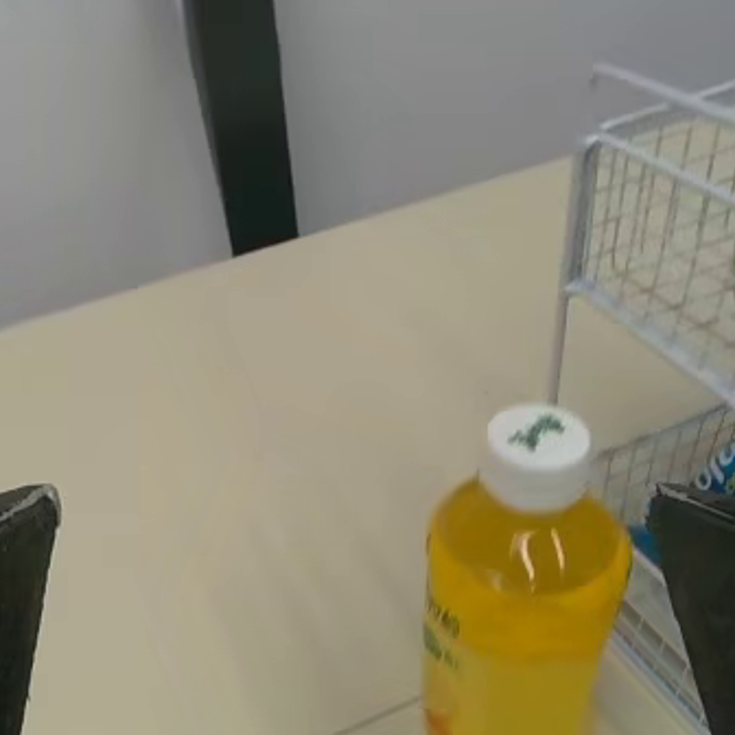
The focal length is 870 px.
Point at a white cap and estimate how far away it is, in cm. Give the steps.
Position in the image: (532, 471)
Edges: (482, 458), (589, 458)
Apparent span = 589 - 482 = 107 px
True span ~ 2.8 cm
Distance from the camera = focal length * true span / apparent span = 870 * 2.8 / 107 = 22.8 cm
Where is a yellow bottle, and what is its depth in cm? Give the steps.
Position in the image: (528, 554)
Edges: (430, 578), (611, 621)
Apparent span = sqrt((611 - 430)**2 + (621 - 578)**2) = 186 px
True span ~ 5.4 cm
Distance from the camera = focal length * true span / apparent span = 870 * 5.4 / 186 = 25.3 cm
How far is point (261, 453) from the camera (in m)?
0.484
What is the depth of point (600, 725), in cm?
33.4
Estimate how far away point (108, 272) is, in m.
0.777
